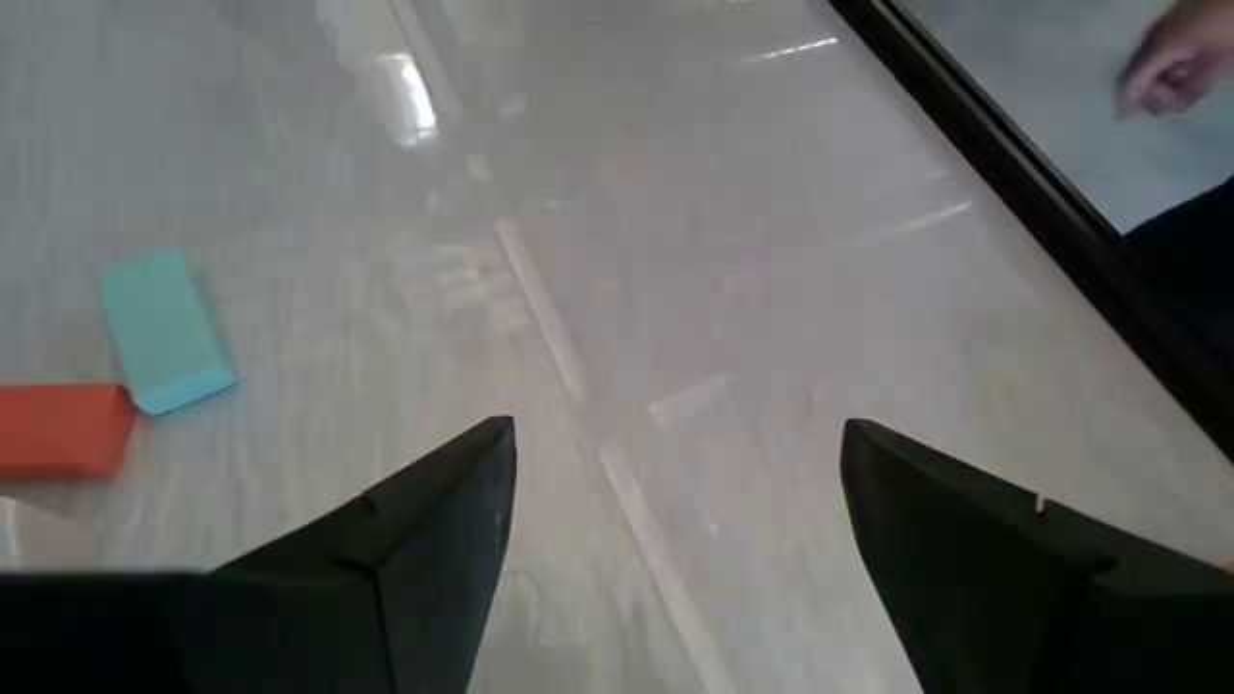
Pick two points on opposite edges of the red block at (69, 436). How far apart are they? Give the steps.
True size ≈ 3.3 cm
Opposite edges: (69, 384), (69, 480)
Size in pixels = 480 - 384 = 96 px
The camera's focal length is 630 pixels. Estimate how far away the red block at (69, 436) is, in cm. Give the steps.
Depth = focal length · true size / size in pixels = 630 · 3.3 / 96 = 21.7 cm
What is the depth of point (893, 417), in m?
0.261
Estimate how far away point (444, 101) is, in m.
0.319
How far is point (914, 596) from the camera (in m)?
0.084
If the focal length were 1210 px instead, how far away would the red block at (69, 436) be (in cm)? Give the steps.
Depth = focal length · true size / size in pixels = 1210 · 3.3 / 96 = 41.6 cm
